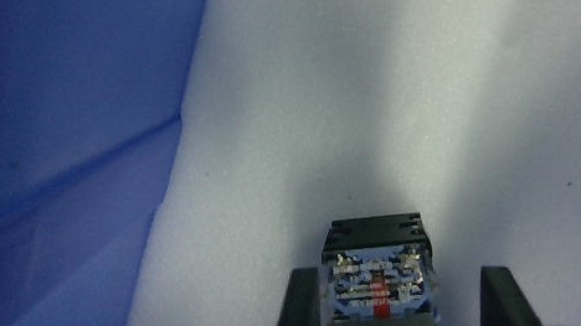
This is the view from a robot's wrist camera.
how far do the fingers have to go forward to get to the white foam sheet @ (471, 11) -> 5.1 centimeters
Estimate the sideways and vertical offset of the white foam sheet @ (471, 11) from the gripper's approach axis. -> right: 2.8 centimeters and up: 8.1 centimeters
